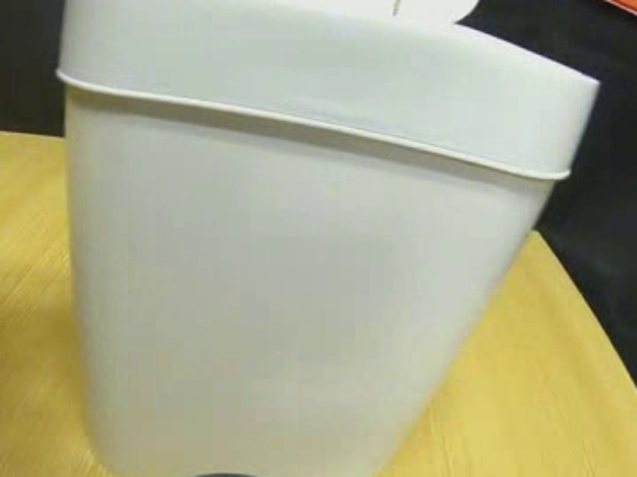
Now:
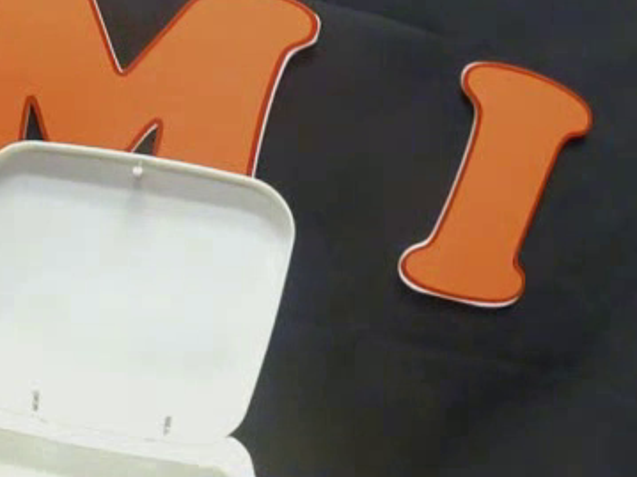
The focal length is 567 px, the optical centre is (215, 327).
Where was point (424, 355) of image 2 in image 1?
[598, 66]
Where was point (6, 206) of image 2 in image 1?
out of view
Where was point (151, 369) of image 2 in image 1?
out of view
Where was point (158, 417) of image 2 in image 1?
out of view
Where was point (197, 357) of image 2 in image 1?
out of view
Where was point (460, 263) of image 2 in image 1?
out of view
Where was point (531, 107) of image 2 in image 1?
out of view
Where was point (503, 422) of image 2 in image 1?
out of view
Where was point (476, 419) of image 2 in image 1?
out of view
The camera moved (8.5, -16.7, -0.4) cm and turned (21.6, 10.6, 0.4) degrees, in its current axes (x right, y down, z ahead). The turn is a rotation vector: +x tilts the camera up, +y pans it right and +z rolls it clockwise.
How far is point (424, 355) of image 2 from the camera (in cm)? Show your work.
Same point in image 1: (598, 66)
Lens distortion: too large to triangulate
Depth ≈ 62.9 cm
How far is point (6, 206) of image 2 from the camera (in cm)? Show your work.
Same point in image 1: out of view, so can't triangulate
Depth ≈ 31.7 cm
